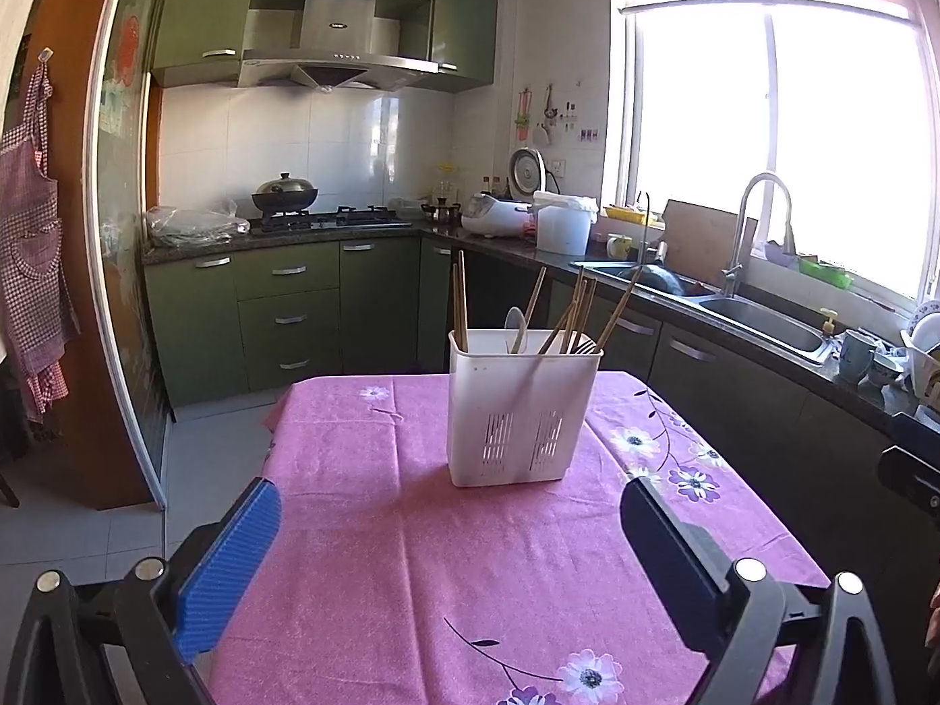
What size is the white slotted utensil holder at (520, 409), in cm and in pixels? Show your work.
Actual span ≈ 16.0 cm
Opposite edges: (522, 482), (525, 332)
Span in pixels = sqrt((525 - 522)^2 + (482 - 332)^2) = 150 px
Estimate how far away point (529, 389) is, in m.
0.38
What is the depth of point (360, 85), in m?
1.88
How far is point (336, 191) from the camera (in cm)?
209.3
